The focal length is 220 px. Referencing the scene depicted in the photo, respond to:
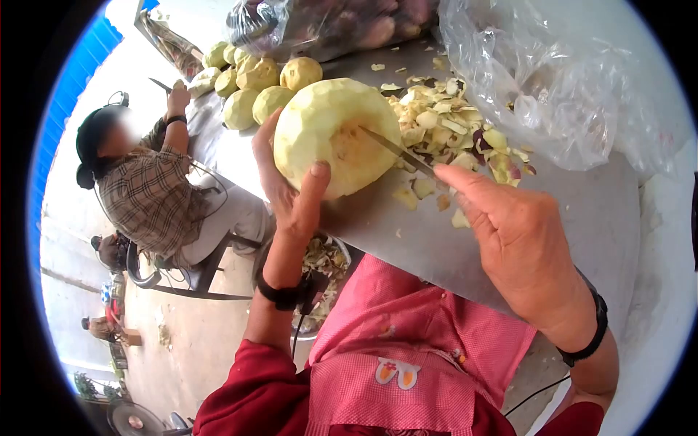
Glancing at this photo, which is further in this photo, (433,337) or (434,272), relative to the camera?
(433,337)

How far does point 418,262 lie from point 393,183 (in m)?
0.100

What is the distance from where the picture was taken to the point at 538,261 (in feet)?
0.332

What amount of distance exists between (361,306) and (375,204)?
23.6cm

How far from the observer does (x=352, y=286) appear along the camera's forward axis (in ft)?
1.433

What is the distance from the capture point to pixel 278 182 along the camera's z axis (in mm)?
204

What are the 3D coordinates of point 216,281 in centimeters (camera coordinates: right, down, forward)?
(-109.3, 42.2, 128.1)

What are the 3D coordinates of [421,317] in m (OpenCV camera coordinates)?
(0.102, 0.186, 0.403)

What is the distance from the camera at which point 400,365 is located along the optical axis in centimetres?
26.8

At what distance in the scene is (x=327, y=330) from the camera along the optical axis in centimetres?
41.8

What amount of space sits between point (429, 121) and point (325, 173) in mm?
158

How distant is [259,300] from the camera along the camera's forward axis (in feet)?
0.862

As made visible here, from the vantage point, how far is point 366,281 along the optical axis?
0.434m

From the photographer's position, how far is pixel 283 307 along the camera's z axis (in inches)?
10.80

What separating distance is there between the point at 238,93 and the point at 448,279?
19.75 inches

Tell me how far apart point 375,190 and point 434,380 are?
0.276 metres

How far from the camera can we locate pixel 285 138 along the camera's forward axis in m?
0.173

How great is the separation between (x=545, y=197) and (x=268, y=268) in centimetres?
28.9

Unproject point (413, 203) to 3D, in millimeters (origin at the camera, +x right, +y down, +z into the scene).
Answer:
(50, -22, 255)
